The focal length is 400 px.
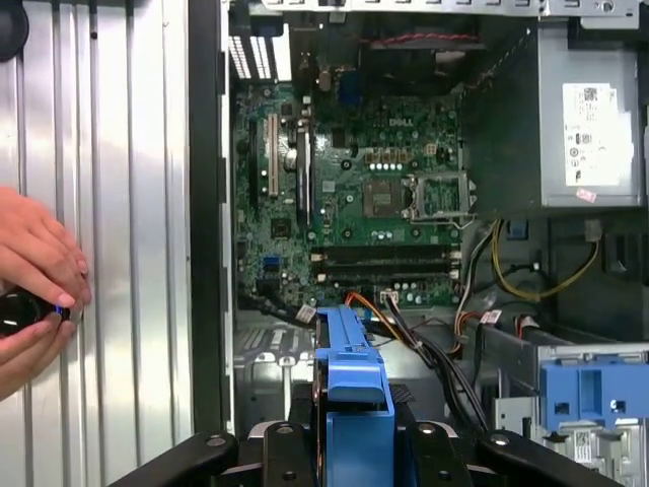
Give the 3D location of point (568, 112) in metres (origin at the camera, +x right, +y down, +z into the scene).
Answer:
(0.188, -0.104, 0.303)

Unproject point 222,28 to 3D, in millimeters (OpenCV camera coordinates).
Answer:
(-70, -153, 279)

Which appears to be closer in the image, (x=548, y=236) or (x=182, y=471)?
(x=182, y=471)

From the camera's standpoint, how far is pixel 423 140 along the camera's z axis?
0.440 meters

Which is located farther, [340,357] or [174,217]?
[174,217]

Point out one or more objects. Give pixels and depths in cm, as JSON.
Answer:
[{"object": "disk", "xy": [352, 391], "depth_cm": 12.8}, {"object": "motherboard", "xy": [356, 194], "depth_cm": 43.7}]

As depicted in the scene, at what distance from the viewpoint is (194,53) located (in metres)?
0.274

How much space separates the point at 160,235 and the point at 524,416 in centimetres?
38.8

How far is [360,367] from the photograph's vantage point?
138 mm

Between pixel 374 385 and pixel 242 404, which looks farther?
pixel 242 404

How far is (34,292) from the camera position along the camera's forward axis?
37.9 cm

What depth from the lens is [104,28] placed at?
446mm

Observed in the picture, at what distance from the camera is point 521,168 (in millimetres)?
329

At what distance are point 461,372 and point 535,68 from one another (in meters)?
0.263

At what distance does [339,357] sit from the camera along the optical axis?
0.153 metres

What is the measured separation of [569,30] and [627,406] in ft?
0.926

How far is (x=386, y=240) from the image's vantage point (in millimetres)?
437

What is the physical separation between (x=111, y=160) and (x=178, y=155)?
7.6cm
